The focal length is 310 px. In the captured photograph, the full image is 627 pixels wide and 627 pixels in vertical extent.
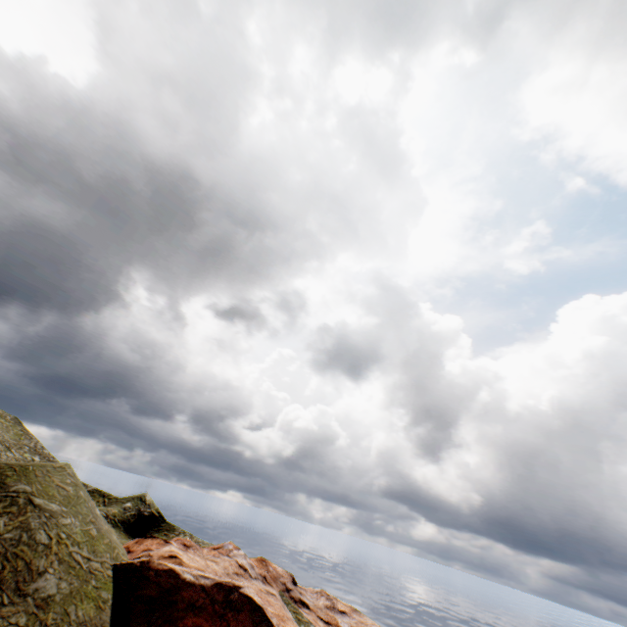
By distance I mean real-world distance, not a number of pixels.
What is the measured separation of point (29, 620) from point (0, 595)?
2.05m

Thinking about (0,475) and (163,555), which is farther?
(163,555)

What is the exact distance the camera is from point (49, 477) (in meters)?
24.4

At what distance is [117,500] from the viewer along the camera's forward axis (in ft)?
142

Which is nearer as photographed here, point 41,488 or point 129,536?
point 41,488

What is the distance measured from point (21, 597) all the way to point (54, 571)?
1.94m

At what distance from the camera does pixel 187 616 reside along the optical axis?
21.4 metres

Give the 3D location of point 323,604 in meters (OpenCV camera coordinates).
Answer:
(1.28, 36.23, 38.97)

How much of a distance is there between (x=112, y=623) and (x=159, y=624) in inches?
115

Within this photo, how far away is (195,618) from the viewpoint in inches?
843

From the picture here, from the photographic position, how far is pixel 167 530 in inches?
1567

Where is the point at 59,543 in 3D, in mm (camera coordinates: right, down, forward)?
(-16510, 14920, 20359)

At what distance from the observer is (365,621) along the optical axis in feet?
133

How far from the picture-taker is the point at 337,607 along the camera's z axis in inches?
1571

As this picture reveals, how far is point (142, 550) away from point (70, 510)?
295 inches

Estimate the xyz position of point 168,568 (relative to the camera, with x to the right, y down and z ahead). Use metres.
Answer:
(-10.77, 18.90, 23.22)

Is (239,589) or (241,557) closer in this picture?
(239,589)

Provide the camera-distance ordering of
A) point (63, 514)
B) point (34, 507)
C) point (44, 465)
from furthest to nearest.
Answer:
point (44, 465), point (63, 514), point (34, 507)

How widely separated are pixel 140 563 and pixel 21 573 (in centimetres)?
768

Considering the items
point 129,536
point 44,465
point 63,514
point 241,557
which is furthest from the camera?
point 129,536

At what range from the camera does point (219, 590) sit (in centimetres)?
2288

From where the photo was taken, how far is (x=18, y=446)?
45781 mm

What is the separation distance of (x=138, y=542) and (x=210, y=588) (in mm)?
9678
